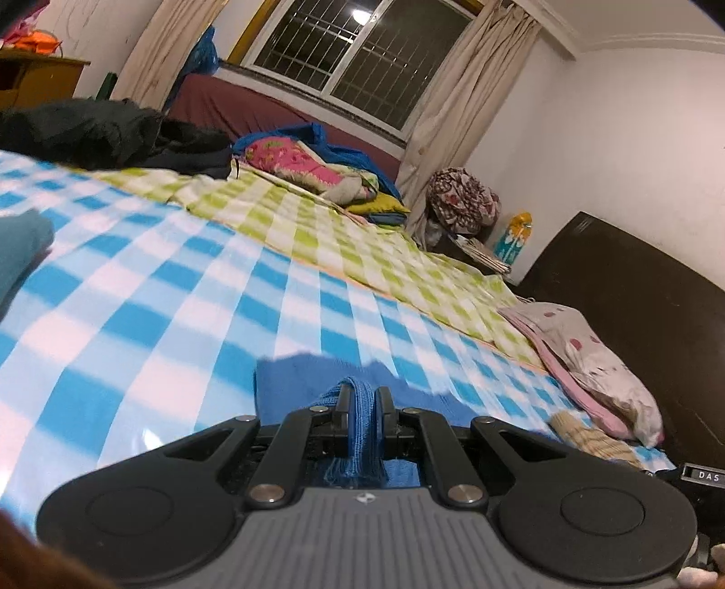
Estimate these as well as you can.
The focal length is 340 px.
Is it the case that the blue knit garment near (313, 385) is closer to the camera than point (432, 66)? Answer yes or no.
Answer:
Yes
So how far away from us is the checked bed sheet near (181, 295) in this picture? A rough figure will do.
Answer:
Looks like 32 centimeters.
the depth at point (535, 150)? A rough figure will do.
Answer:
About 197 centimeters.
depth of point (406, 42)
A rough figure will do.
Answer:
About 190 centimeters.
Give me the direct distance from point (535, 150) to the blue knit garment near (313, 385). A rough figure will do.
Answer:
Somewhere around 242 centimeters.
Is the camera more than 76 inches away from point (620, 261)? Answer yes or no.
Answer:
No
